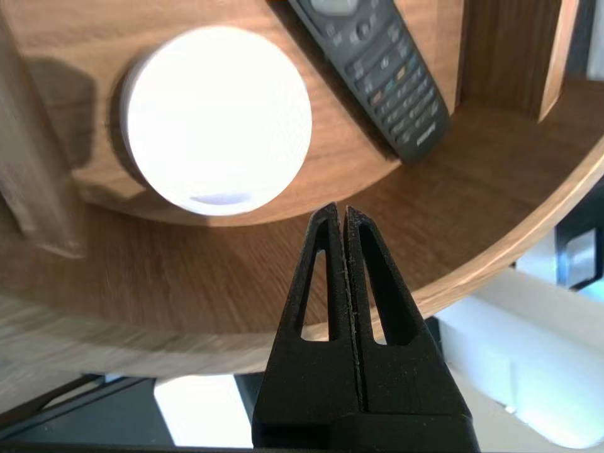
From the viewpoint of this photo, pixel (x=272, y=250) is 0.231 meters away.
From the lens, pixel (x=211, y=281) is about 0.190 meters away.
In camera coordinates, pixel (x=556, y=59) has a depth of 0.214 meters.
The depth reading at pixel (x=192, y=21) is 0.201 meters.
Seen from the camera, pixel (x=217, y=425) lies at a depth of 0.290 meters.
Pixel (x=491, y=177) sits 0.235 meters from the camera.
